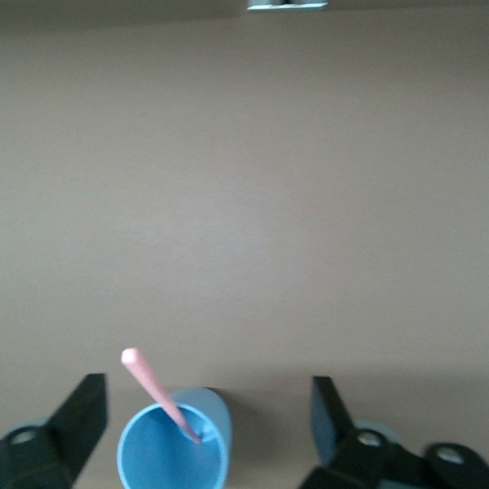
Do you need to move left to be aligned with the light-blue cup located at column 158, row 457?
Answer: yes
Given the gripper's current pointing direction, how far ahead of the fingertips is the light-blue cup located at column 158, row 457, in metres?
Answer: around 0.145 m
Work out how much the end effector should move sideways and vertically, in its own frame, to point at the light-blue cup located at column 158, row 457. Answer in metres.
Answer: left: 0.054 m and down: 0.132 m
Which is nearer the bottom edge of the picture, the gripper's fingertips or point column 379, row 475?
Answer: point column 379, row 475
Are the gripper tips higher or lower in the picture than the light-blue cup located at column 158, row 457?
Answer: higher
